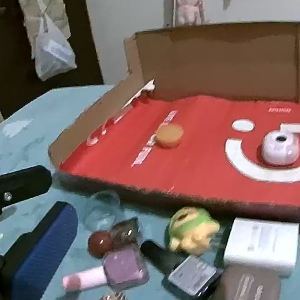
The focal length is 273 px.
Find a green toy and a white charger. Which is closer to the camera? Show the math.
Green toy: at (191, 229), depth ~ 21.8 cm
White charger: at (262, 246), depth ~ 19.8 cm
Compare the depths: 19.8 < 21.8
Answer: white charger
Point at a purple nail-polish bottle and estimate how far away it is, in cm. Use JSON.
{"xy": [117, 272], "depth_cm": 19.9}
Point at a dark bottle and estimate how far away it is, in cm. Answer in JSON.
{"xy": [188, 271], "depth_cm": 19.3}
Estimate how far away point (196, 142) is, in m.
0.37
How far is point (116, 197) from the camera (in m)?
0.26
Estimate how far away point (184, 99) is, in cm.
48.9
